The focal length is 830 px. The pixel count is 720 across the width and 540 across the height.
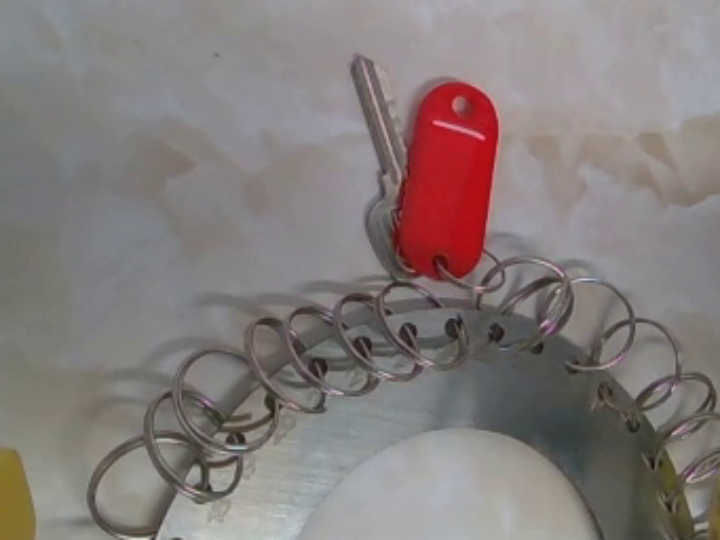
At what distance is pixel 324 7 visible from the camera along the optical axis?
191mm

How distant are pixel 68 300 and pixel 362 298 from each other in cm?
6.2

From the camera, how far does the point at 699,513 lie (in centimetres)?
22.1

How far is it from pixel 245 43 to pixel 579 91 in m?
0.09

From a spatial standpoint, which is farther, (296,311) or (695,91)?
(695,91)

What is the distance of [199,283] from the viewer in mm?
176

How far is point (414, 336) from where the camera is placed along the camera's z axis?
19.2cm

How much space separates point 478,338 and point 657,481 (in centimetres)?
6.1

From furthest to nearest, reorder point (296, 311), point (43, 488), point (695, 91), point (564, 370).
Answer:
1. point (695, 91)
2. point (564, 370)
3. point (296, 311)
4. point (43, 488)

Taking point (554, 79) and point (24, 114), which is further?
point (554, 79)

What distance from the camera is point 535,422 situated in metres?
0.20

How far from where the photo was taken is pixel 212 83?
0.18 m

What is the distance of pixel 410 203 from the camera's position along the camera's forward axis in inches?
7.46

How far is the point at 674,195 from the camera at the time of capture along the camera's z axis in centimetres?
22.6

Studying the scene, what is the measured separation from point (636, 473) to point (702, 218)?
2.85 inches

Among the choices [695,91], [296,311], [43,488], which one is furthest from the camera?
[695,91]

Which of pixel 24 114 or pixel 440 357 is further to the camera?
pixel 440 357

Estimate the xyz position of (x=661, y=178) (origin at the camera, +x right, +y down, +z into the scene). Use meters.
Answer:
(0.083, -0.025, 0.225)

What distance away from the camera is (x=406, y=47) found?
7.83 inches

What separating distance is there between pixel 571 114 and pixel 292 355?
98 mm

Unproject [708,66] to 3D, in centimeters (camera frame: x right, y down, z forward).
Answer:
(10.1, -5.9, 23.6)

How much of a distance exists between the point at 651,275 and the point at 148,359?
0.13 metres

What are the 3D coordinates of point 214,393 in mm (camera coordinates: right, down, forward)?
(-30, 25, 175)
